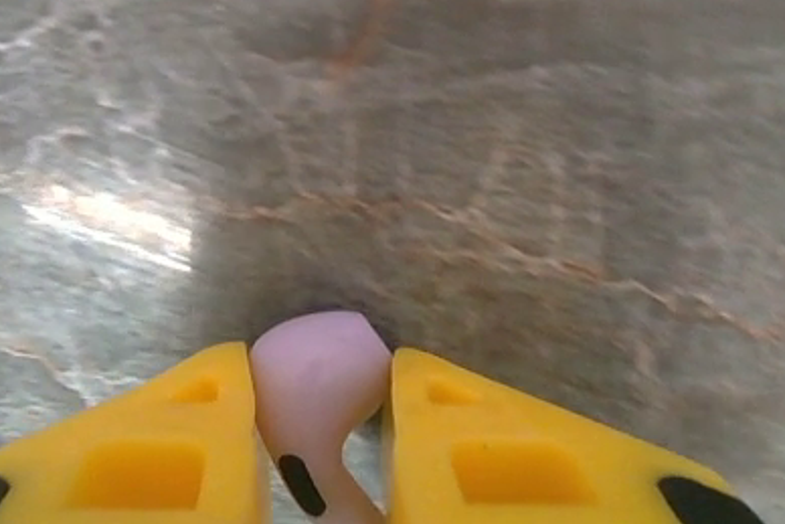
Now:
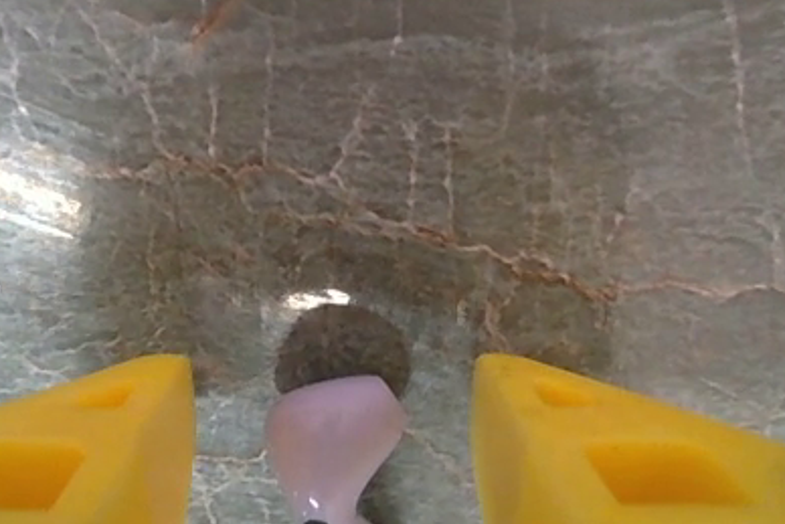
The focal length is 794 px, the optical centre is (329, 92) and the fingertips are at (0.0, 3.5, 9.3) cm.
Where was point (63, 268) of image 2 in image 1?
[203, 307]
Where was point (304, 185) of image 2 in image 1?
[443, 221]
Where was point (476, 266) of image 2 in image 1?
[627, 303]
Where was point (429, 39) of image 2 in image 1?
[572, 68]
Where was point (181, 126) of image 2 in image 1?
[317, 164]
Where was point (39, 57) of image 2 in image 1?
[178, 100]
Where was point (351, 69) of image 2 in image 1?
[489, 102]
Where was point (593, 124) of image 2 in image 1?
[754, 152]
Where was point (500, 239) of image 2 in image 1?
[653, 276]
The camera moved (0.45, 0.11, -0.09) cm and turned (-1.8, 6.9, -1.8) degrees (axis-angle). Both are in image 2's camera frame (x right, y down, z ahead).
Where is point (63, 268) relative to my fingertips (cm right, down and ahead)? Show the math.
Same point in image 1: (203, 307)
Lens distortion: small
With the camera's turn undone = (203, 307) rotated by (1.8, -6.9, 1.8) degrees = (97, 280)
Parallax in x = 97 - 63 = 34 px
Pixels from centre = 97 - 329 = -232 px
Depth = (focal length × move right - pixels from centre × move ahead) / parallax = (794 × 0.45 - (-232) × (-0.09)) / 34 = (357.3 - 20.88) / 34 = 336.42 / 34 = 9.9 cm
Right of the camera = (x - centre x) × depth / focal length = (63 - 329) × 9.9 / 794 = -3.3 cm
Down from the camera = (y - centre y) × depth / focal length = (268 - 92) × 9.9 / 794 = 2.2 cm
From the fingertips = (right, down, depth) - fingertips = (-3.3, 2.2, 9.9) - (0.0, 3.5, 9.3) = (-3.3, -1.3, 0.6) cm
Between the fingers? maybe
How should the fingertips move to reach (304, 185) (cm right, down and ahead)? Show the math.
Same point in image 1: (443, 221)
Lens distortion: small
With the camera's turn undone = (443, 221) rotated by (1.8, -6.9, 1.8) degrees = (343, 196)
Parallax in x = 343 - 304 = 39 px
Pixels from centre = 343 - 329 = 14 px
Depth = (focal length × move right - pixels from centre × move ahead) / parallax = (794 × 0.45 - 14 × (-0.09)) / 39 = (357.3 - (-1.26)) / 39 = 358.56 / 39 = 9.2 cm
Right of the camera = (x - centre x) × depth / focal length = (304 - 329) × 9.2 / 794 = -0.3 cm
Down from the camera = (y - centre y) × depth / focal length = (185 - 92) × 9.2 / 794 = 1.1 cm
From the fingertips = (right, down, depth) - fingertips = (-0.3, 1.1, 9.2) - (0.0, 3.5, 9.3) = (-0.3, -2.4, -0.1) cm
Between the fingers? no
